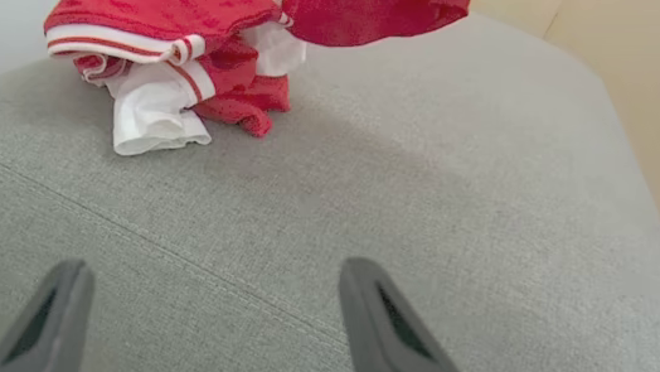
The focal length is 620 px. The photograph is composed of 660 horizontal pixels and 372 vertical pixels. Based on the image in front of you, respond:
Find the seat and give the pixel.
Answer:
[345,244]

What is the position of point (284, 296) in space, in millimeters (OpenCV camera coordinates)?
(-24, 58, 322)

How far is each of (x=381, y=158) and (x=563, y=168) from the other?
0.556ft

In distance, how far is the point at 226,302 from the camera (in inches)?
12.44

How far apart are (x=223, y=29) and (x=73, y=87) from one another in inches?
4.64

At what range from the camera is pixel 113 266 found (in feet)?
1.044

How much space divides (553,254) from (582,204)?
0.088 meters

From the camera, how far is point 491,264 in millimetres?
377

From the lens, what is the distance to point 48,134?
0.352 metres

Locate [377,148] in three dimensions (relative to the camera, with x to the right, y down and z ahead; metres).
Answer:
(0.031, -0.026, 0.444)

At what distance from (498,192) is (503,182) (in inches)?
0.71

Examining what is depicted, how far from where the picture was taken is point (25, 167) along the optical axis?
0.335 meters

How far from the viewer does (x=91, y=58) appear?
14.50 inches

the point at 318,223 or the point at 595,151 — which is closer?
the point at 318,223

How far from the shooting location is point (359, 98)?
501 mm

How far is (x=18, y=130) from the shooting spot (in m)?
0.350

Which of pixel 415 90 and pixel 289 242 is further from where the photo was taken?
pixel 415 90
